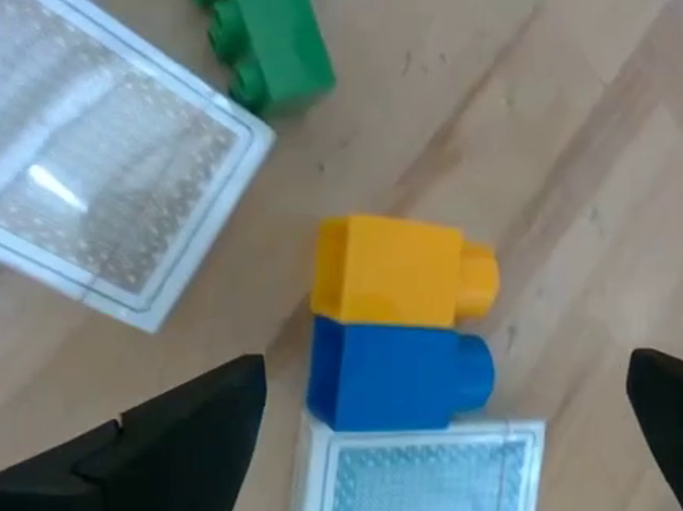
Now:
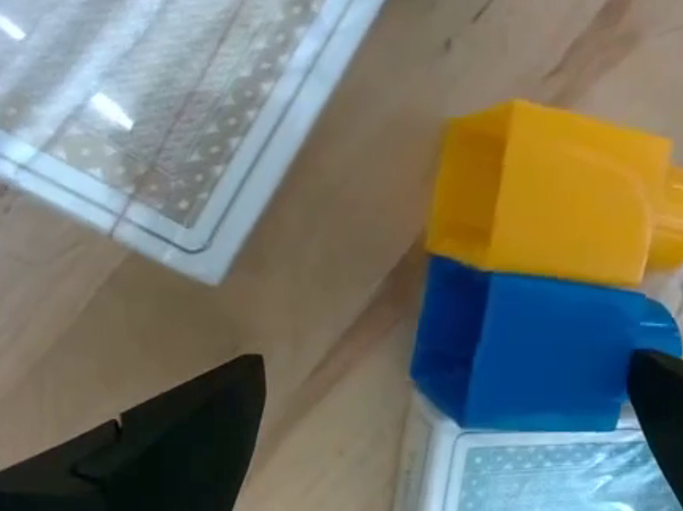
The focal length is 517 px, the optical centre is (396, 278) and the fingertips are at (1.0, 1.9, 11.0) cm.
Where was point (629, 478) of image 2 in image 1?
[463, 467]
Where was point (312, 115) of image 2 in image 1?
[222, 220]
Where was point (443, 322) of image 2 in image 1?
[321, 357]
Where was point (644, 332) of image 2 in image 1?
[462, 359]
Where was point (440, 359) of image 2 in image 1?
[318, 383]
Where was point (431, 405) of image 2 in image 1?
[313, 418]
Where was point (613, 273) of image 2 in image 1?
[433, 320]
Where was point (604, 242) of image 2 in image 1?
[425, 299]
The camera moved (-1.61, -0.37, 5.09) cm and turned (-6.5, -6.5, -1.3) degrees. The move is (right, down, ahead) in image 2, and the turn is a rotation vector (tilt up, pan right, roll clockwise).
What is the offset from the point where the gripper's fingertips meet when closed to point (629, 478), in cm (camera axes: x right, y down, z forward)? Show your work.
Same point in image 1: (463, 467)
Lens distortion: small
With the camera's turn undone = (463, 467) rotated by (6.5, 6.5, 1.3) degrees = (517, 408)
Parallax in x = 517 − 629 = -112 px
Pixels from centre = 517 − 396 = 121 px
Depth = (focal length × move right − pixels from centre × move ahead) / parallax = (517 × (-1.61) − 121 × 5.09) / (-112) = (-832.37 − 615.89) / (-112) = -1448.26 / (-112) = 12.9 cm
Right of the camera = (x − centre x) × depth / focal length = (629 − 396) × 12.9 / 517 = 5.8 cm
Down from the camera = (y − centre y) × depth / focal length = (478 − 278) × 12.9 / 517 = 5.0 cm
Offset = (right, down, depth) − fingertips = (5.8, 5.0, 12.9) − (1.0, 1.9, 11.0) = (4.8, 3.1, 1.9) cm
Between the fingers? no
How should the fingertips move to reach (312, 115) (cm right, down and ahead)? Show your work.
Same point in image 1: (222, 220)
Lens distortion: small
With the camera's turn undone = (222, 220) rotated by (6.5, 6.5, 1.3) degrees = (284, 159)
Parallax in y = 159 − 115 = 44 px
Pixels from centre = 159 − 278 = -119 px
Depth = (focal length × move down − pixels from centre × move ahead) / parallax = (517 × (-0.37) − (-119) × 5.09) / 44 = (-191.29 − (-605.71)) / 44 = 414.42 / 44 = 9.4 cm
Right of the camera = (x − centre x) × depth / focal length = (312 − 396) × 9.4 / 517 = -1.5 cm
Down from the camera = (y − centre y) × depth / focal length = (115 − 278) × 9.4 / 517 = -3.0 cm
Offset = (right, down, depth) − fingertips = (-1.5, -3.0, 9.4) − (1.0, 1.9, 11.0) = (-2.5, -4.9, -1.6) cm
Between the fingers? no
